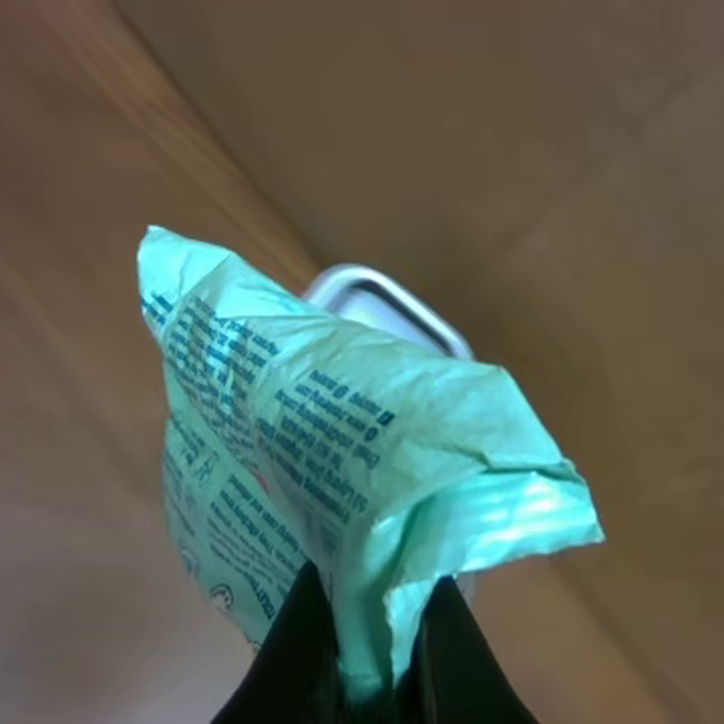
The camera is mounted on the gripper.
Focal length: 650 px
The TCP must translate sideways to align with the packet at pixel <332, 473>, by 0.8cm left.
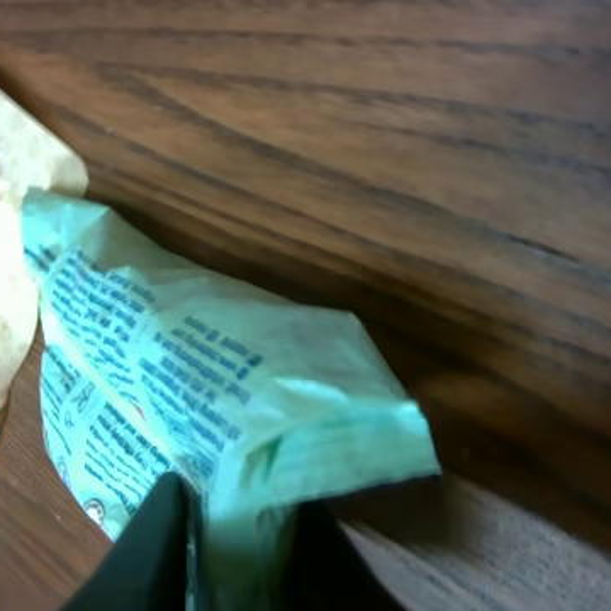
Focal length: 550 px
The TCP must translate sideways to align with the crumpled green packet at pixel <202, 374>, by 0.7cm left.
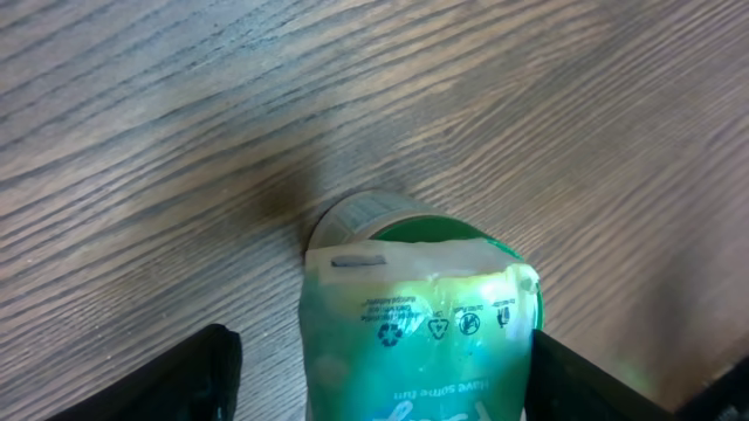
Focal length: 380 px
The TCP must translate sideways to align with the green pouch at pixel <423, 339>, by 1.0cm right.
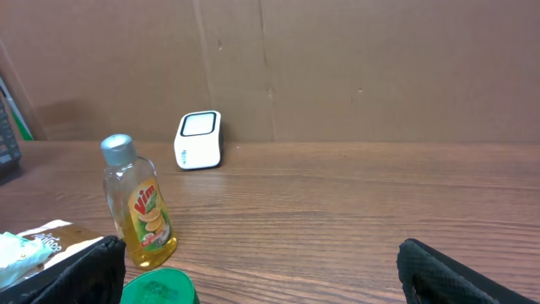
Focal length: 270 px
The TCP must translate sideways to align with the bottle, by 14.4cm left.
